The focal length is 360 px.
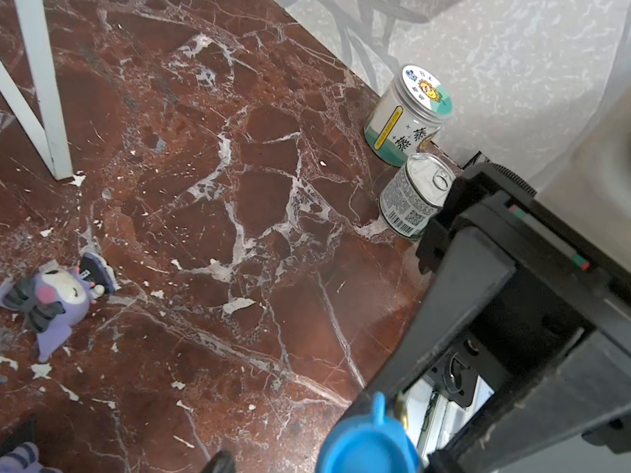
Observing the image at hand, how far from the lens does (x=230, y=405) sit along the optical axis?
26.1cm

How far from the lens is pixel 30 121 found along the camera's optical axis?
1.016ft

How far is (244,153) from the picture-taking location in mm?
391

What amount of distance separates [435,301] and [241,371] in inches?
8.13

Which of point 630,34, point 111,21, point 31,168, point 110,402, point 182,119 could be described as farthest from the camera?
point 630,34

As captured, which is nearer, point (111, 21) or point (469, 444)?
point (469, 444)

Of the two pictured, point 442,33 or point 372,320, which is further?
point 442,33

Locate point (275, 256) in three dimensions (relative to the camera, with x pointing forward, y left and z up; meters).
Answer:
(0.342, 0.037, -0.019)

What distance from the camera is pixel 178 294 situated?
0.945 ft

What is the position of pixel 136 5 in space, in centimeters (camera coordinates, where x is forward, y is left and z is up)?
(43.4, 20.0, 24.2)

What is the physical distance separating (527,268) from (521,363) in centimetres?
4.8

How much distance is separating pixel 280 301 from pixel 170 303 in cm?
9.1

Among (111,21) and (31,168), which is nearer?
(31,168)

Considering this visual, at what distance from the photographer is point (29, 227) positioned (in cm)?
27.0

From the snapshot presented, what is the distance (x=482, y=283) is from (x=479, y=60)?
21.17 inches

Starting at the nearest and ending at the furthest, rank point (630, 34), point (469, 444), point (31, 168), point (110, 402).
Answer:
point (469, 444) < point (110, 402) < point (31, 168) < point (630, 34)

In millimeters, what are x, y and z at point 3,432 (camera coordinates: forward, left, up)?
(209, 180, -107)

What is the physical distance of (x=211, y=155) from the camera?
37.1cm

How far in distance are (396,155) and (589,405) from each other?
0.411 meters

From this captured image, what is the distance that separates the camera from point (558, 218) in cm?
12.1

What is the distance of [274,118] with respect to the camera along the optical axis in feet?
1.434

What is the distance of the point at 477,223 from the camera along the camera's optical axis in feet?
0.390

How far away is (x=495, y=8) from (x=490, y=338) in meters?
0.516
